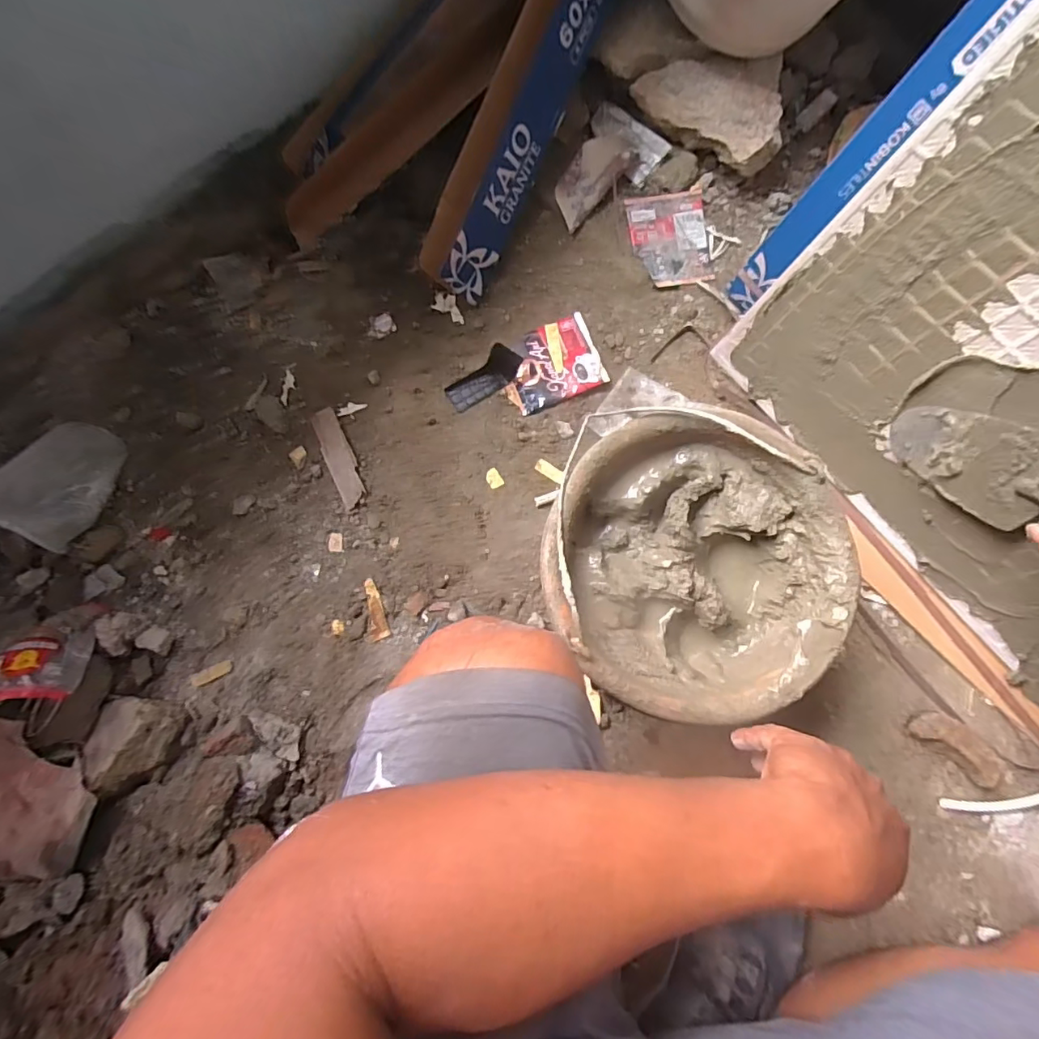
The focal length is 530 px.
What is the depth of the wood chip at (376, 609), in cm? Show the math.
Endpoints: (366, 579), (381, 640)
Real size ≈ 7.3 cm
Size in the image = sqrt((381 - 366)^2 + (640 - 579)^2) = 63 px
Distance = focal length * real size / size in the image = 530 * 7.3 / 63 = 61.4 cm
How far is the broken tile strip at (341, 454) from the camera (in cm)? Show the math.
Endpoints: (318, 411), (358, 506)
Real size ≈ 12.1 cm
Size in the image = sqrt((358 - 318)^2 + (506 - 411)^2) = 103 px
Distance = focal length * real size / size in the image = 530 * 12.1 / 103 = 62.3 cm
